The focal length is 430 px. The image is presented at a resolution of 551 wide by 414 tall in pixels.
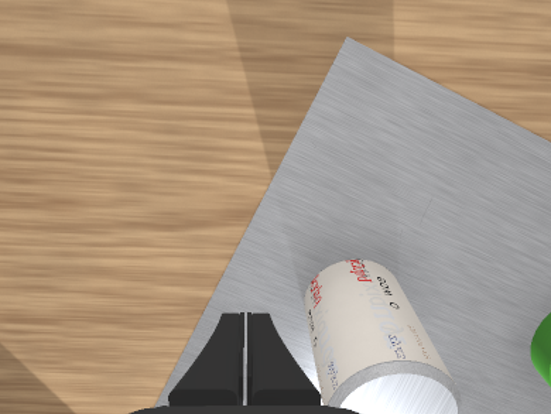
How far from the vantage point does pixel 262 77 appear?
270 millimetres

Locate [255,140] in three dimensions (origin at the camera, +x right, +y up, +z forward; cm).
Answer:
(-1.4, 4.5, 28.7)

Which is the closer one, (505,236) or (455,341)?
(505,236)

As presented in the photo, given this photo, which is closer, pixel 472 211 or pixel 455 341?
pixel 472 211

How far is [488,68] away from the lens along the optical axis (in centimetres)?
27.6

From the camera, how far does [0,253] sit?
310 mm

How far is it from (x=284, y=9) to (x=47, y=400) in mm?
367

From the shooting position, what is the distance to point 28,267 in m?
0.317

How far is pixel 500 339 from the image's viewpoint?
0.367m

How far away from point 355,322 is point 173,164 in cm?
15.5

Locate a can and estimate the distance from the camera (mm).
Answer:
(373, 345), 243 mm

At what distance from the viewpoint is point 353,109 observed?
282 millimetres

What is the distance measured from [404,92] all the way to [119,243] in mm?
225

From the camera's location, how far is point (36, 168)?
28.6 cm

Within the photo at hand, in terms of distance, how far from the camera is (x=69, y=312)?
33.5 centimetres

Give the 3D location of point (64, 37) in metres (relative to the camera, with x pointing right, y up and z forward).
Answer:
(-0.130, 0.104, 0.253)

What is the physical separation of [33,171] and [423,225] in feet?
0.909
